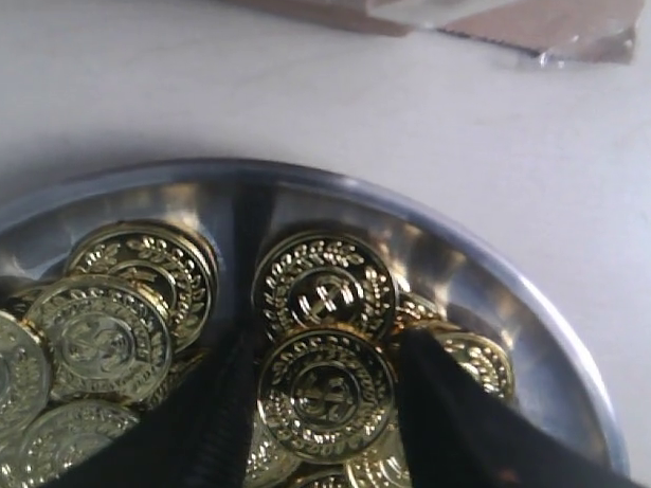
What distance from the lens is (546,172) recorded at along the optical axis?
0.426 feet

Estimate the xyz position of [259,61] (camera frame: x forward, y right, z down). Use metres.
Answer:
(0.118, -0.015, -0.042)

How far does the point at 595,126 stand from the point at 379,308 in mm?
69

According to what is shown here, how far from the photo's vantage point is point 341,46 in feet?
0.39

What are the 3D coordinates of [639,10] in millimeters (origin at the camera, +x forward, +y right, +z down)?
(121, 73, -54)

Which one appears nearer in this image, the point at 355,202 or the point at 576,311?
the point at 355,202

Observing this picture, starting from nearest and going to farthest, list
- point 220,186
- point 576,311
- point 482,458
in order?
point 482,458, point 220,186, point 576,311

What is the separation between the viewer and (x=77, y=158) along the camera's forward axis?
0.12 meters

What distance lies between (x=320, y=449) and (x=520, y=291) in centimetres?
6.0

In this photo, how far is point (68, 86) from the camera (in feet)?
0.38

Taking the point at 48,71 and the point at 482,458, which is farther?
the point at 48,71

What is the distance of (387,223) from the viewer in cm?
11.8

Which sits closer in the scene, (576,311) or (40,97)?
(40,97)

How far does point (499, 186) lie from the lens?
0.426 ft

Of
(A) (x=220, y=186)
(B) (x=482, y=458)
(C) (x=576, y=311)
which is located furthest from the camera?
(C) (x=576, y=311)

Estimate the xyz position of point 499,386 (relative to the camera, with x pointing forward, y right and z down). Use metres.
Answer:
(0.134, 0.043, 0.036)

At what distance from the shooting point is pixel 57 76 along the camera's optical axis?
11.5 cm

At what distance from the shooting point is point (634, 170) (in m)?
0.13

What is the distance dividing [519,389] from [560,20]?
8.9 centimetres

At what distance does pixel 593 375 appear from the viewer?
0.419 feet

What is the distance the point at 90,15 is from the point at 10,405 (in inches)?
3.55

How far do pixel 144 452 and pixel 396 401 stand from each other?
0.06 meters

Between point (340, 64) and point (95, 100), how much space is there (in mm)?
56
